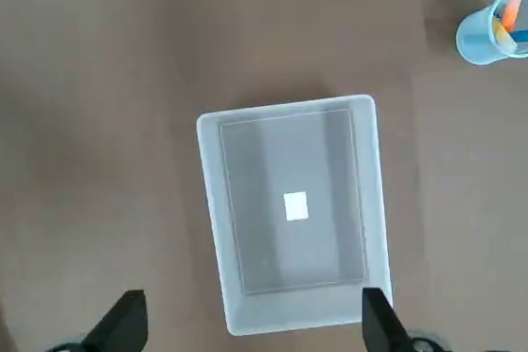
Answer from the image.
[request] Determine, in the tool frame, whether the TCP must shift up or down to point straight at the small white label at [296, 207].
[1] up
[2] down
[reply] [2] down
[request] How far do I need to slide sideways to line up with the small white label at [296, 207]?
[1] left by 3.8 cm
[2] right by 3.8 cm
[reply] [2] right by 3.8 cm
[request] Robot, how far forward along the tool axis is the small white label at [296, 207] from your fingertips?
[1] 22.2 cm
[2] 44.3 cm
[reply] [2] 44.3 cm
